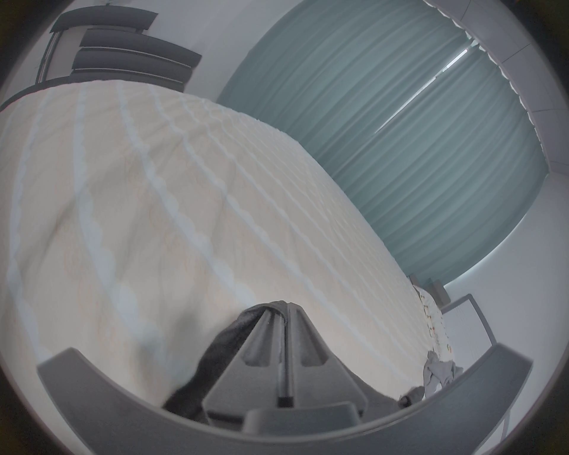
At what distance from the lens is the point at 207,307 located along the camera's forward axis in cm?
9.9

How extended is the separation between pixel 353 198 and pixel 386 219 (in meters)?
0.360

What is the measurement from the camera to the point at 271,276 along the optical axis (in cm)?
15.9

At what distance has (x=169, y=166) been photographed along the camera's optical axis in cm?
14.6

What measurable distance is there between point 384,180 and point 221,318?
143.4 cm

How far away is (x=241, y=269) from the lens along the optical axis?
0.458ft

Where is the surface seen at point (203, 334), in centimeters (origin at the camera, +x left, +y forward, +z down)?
(5.5, 8.4, 7.4)

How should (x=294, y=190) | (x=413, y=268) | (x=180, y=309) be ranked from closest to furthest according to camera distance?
(x=180, y=309), (x=294, y=190), (x=413, y=268)

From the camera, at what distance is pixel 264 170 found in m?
0.311

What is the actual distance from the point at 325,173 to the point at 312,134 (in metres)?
0.570

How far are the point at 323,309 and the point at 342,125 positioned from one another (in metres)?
1.420

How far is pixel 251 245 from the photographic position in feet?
0.551

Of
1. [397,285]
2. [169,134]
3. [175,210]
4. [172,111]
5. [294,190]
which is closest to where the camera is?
[175,210]

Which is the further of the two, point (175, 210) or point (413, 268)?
point (413, 268)

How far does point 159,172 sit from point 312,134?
1.411m

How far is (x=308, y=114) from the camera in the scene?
1.191 meters

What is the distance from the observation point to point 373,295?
317mm

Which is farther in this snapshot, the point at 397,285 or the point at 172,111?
the point at 397,285

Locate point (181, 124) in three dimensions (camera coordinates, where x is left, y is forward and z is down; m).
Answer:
(0.178, 0.205, -0.178)

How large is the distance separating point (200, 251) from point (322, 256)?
0.197m

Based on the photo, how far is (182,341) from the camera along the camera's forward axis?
72 millimetres

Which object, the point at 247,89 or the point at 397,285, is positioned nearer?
the point at 397,285

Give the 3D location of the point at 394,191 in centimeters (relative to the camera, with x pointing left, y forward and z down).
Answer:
(-93.9, 111.1, -30.3)
